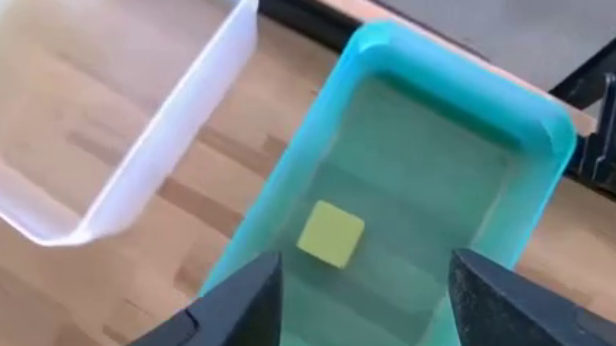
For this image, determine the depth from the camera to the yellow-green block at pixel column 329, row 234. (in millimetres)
264 millimetres
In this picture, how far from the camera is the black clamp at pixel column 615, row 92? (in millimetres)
273 millimetres
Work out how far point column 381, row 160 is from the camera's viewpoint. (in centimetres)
30.4 centimetres
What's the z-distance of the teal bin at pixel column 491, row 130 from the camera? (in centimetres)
29.2 centimetres
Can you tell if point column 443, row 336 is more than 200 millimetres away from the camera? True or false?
true
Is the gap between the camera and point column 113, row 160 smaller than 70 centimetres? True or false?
true
